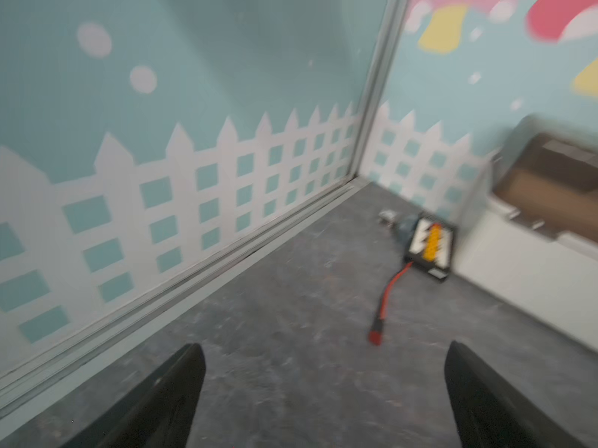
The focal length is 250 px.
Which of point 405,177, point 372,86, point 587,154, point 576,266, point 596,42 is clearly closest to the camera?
point 587,154

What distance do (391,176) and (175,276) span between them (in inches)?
19.11

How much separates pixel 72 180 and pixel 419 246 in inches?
17.17

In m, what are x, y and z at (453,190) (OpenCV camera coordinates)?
(0.331, -0.066, 0.505)

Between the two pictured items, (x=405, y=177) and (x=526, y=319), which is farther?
(x=405, y=177)

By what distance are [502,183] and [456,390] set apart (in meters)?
0.314

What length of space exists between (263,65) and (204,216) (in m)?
0.210

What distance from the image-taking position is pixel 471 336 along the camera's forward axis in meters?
0.316

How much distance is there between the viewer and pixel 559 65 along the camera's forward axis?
348 millimetres

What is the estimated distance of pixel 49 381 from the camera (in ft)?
0.778

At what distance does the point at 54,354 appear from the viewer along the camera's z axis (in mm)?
277

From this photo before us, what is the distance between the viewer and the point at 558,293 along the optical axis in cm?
30.0

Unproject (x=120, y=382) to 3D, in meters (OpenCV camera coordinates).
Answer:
(-0.153, 0.128, 0.236)

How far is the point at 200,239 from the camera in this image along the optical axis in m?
0.393

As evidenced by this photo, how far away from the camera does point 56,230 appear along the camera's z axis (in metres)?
0.250

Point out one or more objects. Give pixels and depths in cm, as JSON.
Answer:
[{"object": "brown lid", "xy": [595, 196], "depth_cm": 25.3}]

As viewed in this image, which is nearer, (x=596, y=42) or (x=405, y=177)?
(x=596, y=42)

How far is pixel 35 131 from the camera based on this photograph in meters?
0.206
